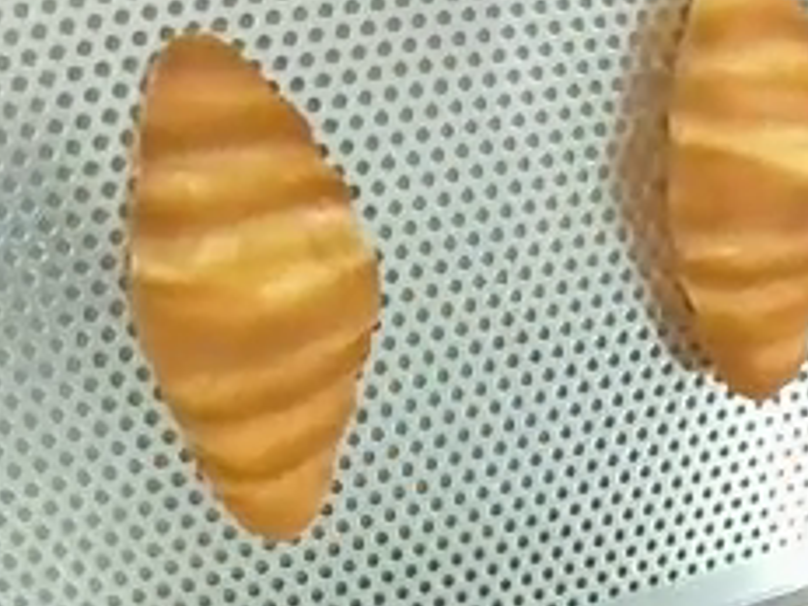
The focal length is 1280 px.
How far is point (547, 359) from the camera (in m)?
0.416
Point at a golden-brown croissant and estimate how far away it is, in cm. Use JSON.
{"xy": [250, 253], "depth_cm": 33.3}
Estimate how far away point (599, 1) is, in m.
0.391
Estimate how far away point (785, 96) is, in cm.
37.0
